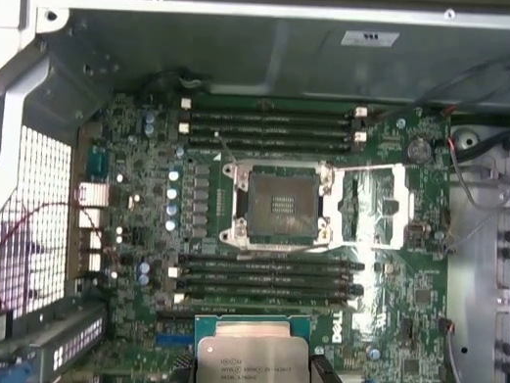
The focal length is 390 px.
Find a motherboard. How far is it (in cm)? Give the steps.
Pixel: (252, 205)
Edge pixels: (83, 250), (445, 262)
Apparent span = √((445 − 83)² + (262 − 250)²) = 362 px
Actual span ≈ 30.1 cm
Distance from the camera = focal length × actual span / apparent span = 390 × 30.1 / 362 = 32.4 cm
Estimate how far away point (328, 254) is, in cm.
32.5
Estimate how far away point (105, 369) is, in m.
0.250
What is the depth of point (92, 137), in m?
0.311
